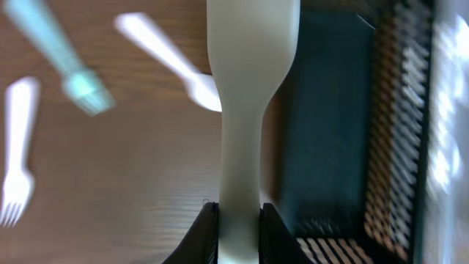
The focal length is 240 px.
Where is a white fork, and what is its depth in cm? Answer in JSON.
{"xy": [22, 94], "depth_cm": 27.3}
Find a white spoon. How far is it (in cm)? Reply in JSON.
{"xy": [135, 26], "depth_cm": 27.6}
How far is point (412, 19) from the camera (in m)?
0.231
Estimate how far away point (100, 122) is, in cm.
27.8
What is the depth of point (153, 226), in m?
0.284
